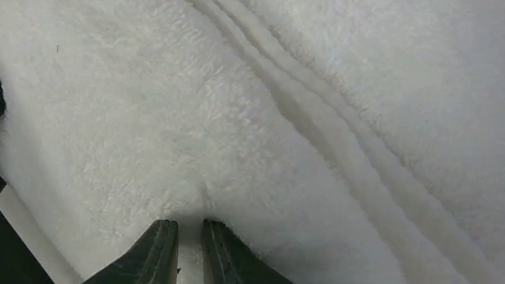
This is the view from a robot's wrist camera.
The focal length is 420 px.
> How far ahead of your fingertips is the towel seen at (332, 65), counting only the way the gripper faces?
about 25 mm
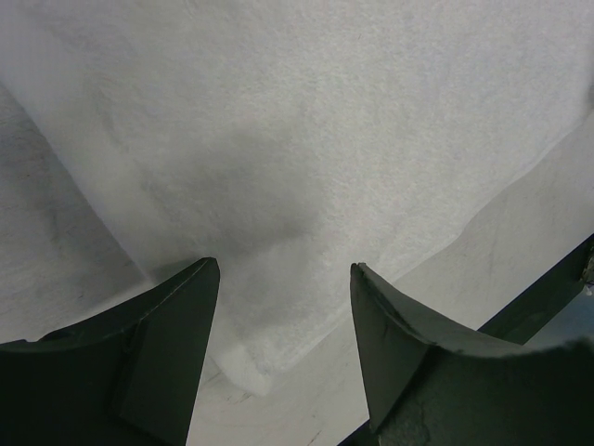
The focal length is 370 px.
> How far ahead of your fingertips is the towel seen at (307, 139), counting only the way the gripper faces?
about 49 mm
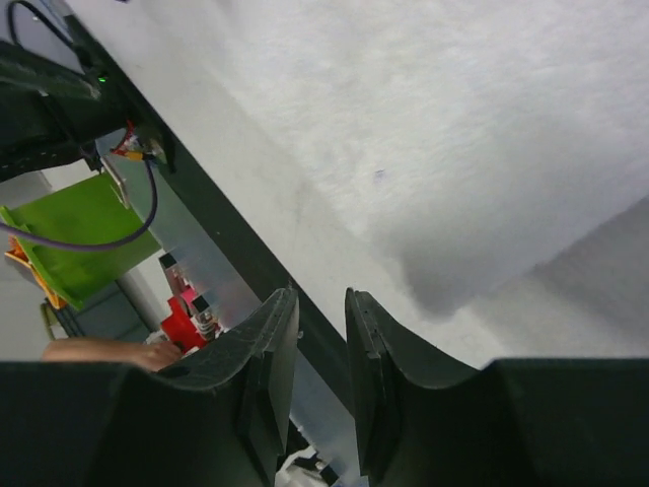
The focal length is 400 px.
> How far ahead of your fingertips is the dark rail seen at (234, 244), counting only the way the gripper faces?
about 187 mm
